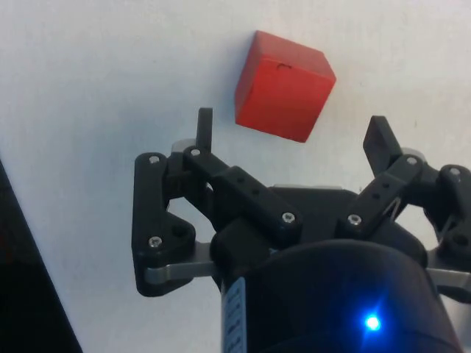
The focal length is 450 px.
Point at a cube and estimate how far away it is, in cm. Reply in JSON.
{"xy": [283, 86], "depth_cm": 27.7}
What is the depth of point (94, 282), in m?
0.44
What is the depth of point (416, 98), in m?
0.34
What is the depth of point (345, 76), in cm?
32.6
